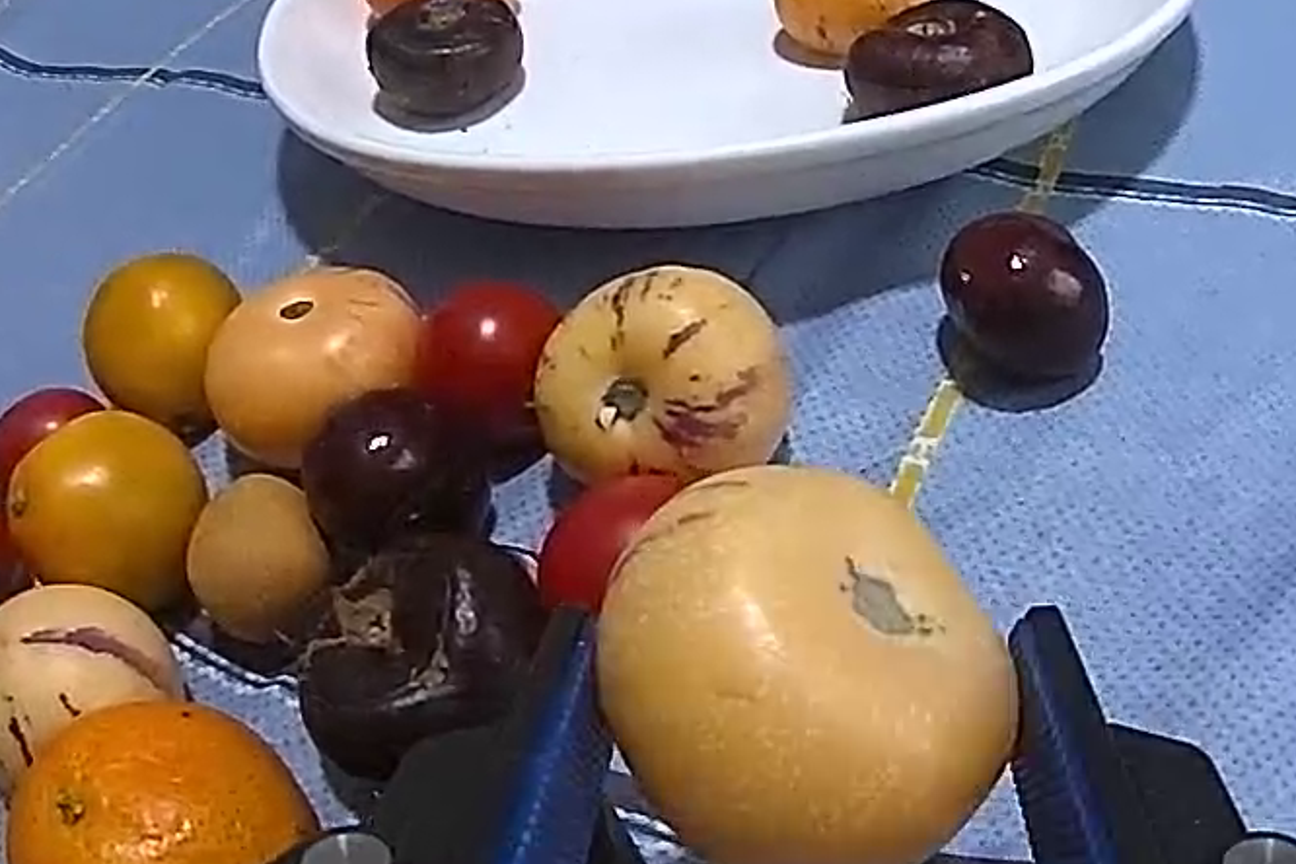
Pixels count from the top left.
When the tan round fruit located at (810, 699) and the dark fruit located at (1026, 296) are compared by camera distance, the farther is the dark fruit.
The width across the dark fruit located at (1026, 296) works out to 1.2 inches.
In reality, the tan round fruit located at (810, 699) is 1.4 inches wide.
